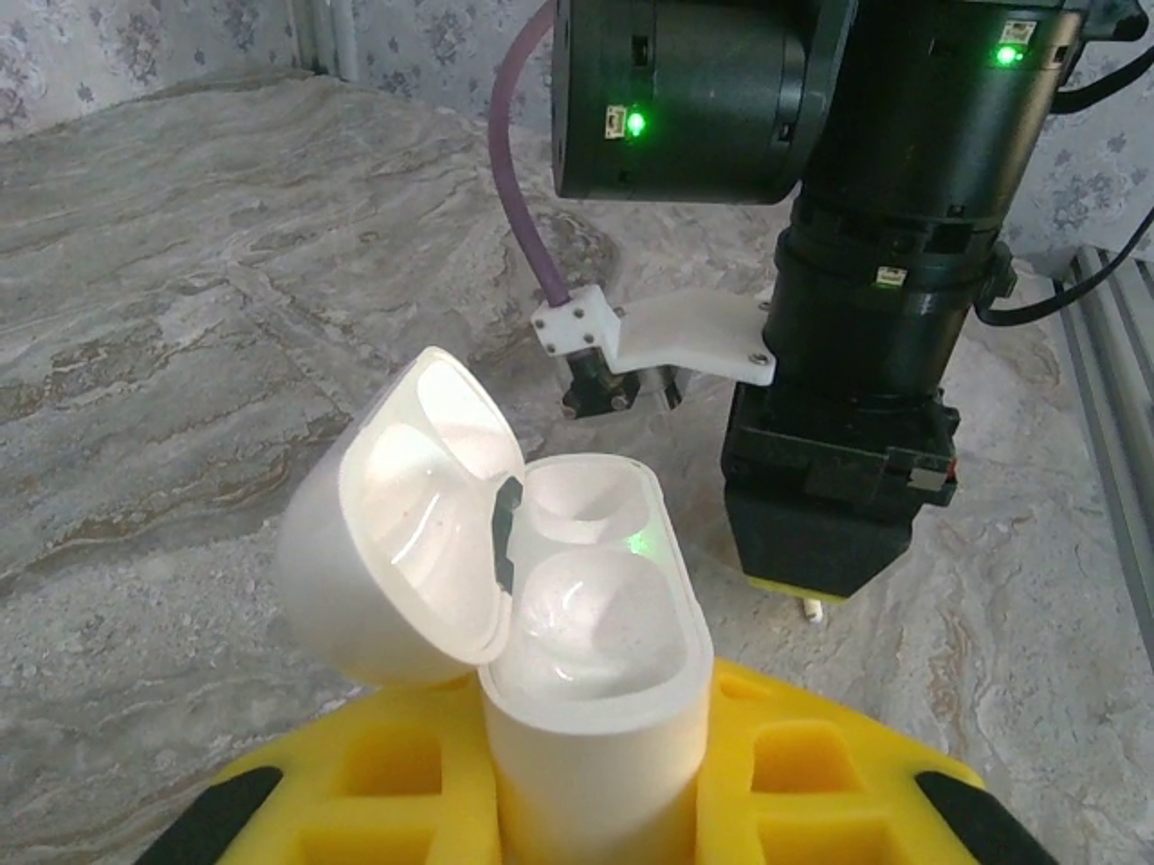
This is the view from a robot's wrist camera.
Question: If the camera pans left, does the lid leave the frame later or earlier than whatever is at the centre right now?
Answer: Later

Question: Which half of the frame is the worse place to drop a tool that must not touch the lid, left or right?
Answer: Left

